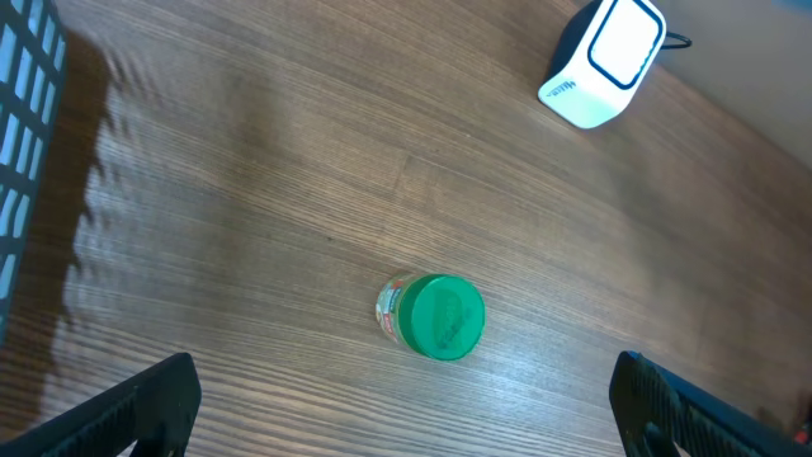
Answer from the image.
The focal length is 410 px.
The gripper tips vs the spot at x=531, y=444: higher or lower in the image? higher
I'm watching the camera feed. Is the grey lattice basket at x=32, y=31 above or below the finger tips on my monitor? above
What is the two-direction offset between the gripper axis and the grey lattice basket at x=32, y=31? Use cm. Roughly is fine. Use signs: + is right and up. (-20, 7)
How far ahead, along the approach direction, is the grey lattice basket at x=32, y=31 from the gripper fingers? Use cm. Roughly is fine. 17
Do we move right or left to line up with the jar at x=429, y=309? right
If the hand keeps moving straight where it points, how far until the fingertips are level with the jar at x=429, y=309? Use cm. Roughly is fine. 18
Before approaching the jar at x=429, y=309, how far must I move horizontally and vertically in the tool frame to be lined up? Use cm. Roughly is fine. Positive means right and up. (2, -12)
